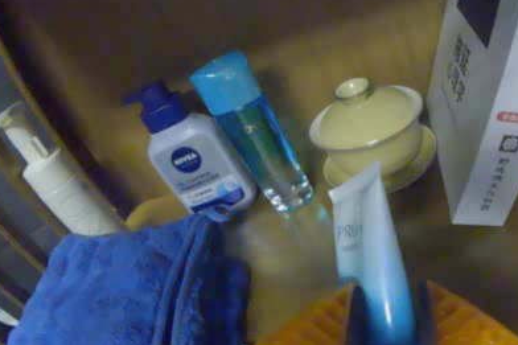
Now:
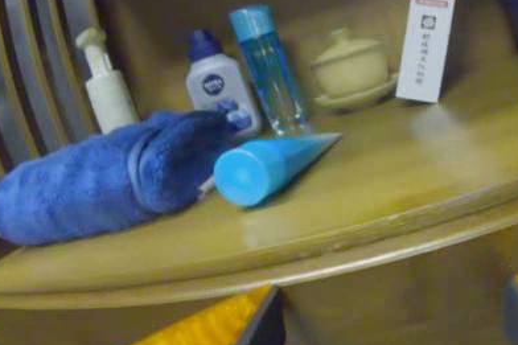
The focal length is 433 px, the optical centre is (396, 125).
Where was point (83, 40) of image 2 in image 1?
[3, 122]
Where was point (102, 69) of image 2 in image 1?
[38, 156]
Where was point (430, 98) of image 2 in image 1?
[495, 222]
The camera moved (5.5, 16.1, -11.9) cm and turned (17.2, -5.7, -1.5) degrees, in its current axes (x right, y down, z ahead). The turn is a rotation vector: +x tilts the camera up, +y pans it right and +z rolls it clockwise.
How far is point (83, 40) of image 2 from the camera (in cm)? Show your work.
In image 1: (3, 122)
Lens distortion: too large to triangulate
Estimated depth ≈ 35.8 cm
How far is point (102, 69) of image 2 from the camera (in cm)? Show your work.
In image 1: (38, 156)
Lens distortion: too large to triangulate
Estimated depth ≈ 37.3 cm
